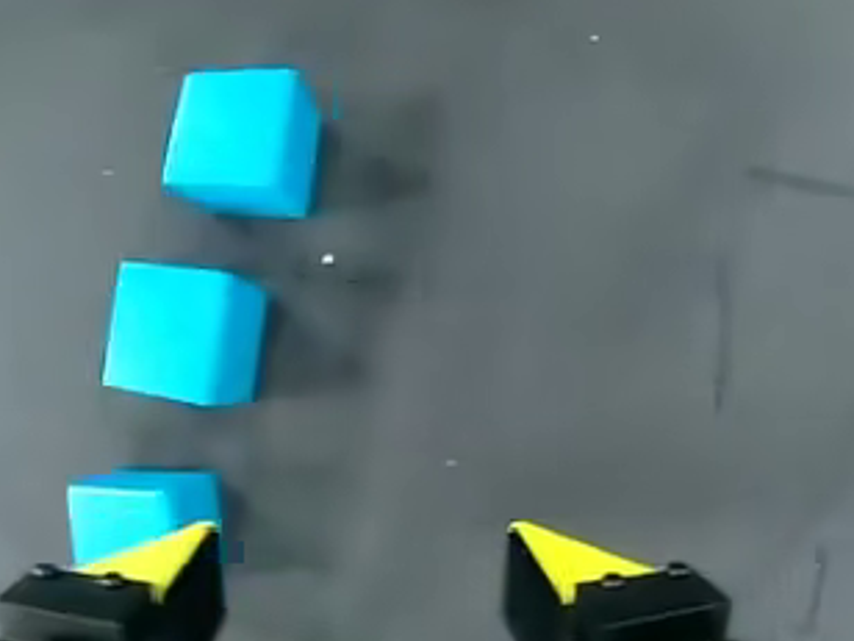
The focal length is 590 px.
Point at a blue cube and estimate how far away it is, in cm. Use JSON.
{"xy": [184, 334], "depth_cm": 12.5}
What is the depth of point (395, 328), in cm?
15.0
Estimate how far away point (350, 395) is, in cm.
15.0
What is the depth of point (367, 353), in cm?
15.0
